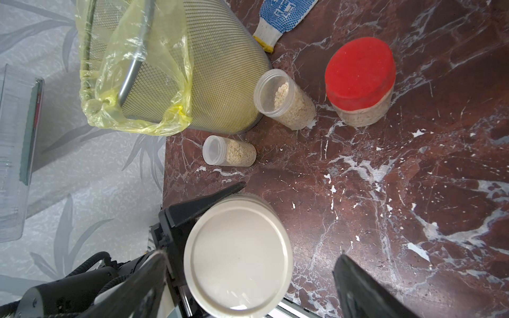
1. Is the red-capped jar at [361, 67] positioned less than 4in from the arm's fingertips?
no
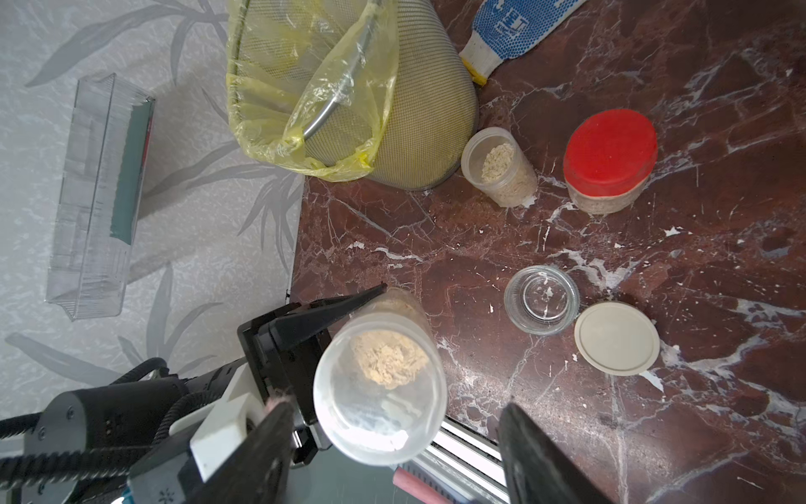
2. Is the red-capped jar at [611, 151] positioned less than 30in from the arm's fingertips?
yes
